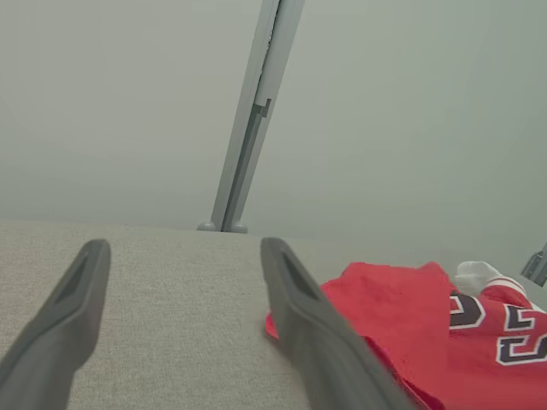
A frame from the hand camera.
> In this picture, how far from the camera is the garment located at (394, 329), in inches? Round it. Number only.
12
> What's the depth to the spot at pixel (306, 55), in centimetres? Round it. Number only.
72
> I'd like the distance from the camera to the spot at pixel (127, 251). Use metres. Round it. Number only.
0.36
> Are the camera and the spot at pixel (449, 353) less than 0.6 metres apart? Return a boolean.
True
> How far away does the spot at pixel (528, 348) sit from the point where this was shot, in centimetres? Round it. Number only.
33
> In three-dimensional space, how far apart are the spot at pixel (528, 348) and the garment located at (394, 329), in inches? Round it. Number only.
4
